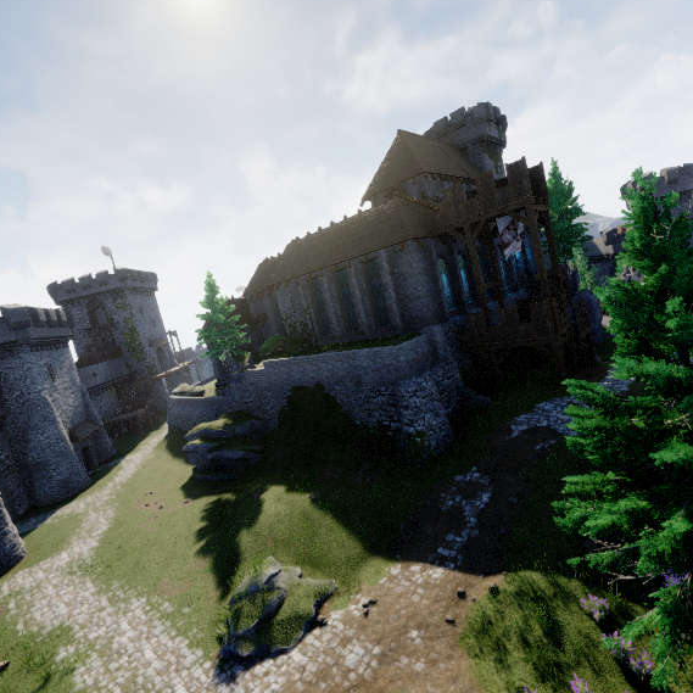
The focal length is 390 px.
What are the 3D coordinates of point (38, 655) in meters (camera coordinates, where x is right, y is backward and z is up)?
(-12.56, -16.97, -12.61)

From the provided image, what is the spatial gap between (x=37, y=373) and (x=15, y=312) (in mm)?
5611

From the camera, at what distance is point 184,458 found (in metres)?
37.5

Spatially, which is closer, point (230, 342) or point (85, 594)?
point (85, 594)

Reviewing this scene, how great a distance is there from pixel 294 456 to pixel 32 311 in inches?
1137

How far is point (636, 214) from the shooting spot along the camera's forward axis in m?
6.75

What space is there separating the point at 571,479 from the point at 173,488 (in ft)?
98.6

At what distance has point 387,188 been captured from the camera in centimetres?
3436

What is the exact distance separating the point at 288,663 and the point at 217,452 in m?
19.1

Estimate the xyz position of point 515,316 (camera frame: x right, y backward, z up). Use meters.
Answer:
(10.34, -23.24, 1.89)

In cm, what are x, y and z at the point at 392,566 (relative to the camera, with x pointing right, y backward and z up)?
(190, -1595, -883)

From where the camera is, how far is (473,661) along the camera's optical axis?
11.3 meters

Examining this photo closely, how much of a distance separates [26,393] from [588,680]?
140 ft

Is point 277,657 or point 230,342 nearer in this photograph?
point 277,657

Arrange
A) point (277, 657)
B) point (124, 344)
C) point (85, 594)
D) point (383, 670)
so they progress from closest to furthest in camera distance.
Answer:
point (383, 670) < point (277, 657) < point (85, 594) < point (124, 344)

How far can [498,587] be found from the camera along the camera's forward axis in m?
13.0

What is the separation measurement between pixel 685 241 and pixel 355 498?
17.7 metres

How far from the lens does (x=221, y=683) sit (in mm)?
13331

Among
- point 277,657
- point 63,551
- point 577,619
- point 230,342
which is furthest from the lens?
point 230,342

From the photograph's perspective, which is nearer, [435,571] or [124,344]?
[435,571]

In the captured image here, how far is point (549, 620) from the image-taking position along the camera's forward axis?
11128 millimetres

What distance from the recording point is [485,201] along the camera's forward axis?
22721 millimetres

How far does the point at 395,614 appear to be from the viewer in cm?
1369
